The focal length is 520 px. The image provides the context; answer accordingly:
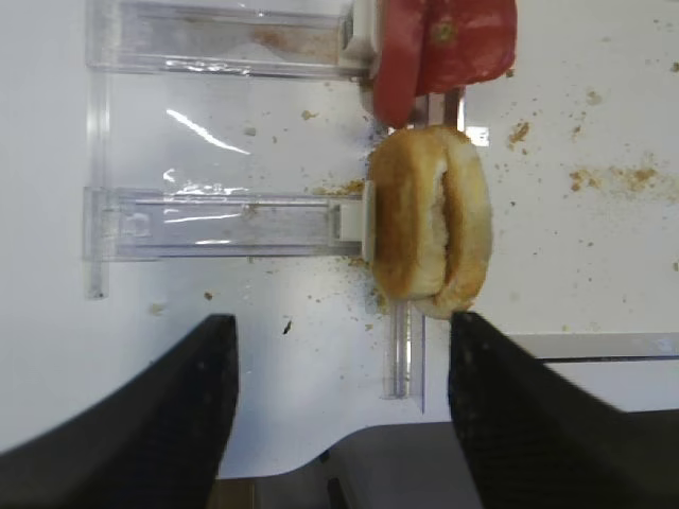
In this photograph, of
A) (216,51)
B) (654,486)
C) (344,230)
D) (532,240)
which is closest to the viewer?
(654,486)

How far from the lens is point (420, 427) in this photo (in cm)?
34.1

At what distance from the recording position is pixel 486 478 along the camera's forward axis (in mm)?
97

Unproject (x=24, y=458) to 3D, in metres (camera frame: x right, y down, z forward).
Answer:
(-0.038, 0.028, 0.063)

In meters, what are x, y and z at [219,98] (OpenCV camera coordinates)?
(-0.068, -0.074, 0.292)

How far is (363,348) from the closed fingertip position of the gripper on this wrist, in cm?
18.9

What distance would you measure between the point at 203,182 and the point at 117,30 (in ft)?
0.307

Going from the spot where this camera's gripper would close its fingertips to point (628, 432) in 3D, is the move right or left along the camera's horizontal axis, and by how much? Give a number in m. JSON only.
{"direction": "right", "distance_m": 0.037}

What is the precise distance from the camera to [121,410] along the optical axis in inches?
3.03

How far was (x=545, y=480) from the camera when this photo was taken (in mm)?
70

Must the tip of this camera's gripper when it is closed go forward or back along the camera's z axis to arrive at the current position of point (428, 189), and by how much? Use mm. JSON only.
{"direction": "forward", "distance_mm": 101}

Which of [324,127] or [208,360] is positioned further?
[324,127]

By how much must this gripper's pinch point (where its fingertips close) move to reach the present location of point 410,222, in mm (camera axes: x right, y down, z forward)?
(30, -31, 110)

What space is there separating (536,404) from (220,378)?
2.35 inches

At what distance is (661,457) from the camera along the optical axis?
2.42 inches

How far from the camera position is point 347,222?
0.842ft

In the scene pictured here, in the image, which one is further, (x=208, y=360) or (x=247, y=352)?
(x=247, y=352)

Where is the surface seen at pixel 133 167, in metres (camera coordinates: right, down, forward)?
(-0.114, -0.034, 0.286)

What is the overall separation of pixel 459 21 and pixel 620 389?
24.3 centimetres

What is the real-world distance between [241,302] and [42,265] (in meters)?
0.106

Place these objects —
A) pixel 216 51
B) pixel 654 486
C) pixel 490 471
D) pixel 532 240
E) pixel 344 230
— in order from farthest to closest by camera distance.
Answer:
pixel 532 240
pixel 216 51
pixel 344 230
pixel 490 471
pixel 654 486

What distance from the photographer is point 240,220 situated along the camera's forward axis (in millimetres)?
294

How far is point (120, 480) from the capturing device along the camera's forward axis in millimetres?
60

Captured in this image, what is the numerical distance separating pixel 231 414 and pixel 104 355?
20.5 centimetres

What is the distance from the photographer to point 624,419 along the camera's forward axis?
0.074 m

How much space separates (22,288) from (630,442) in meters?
0.296

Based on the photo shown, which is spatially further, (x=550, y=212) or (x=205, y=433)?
(x=550, y=212)
